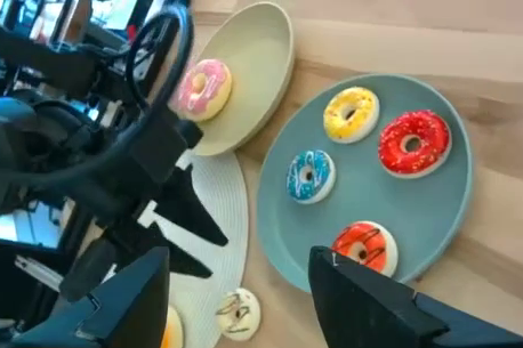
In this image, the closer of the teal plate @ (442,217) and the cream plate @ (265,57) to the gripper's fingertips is the teal plate.
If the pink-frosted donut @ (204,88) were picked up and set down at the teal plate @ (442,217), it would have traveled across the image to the right.
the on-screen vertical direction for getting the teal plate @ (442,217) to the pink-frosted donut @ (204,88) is up
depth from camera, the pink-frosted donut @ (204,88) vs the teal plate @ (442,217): farther
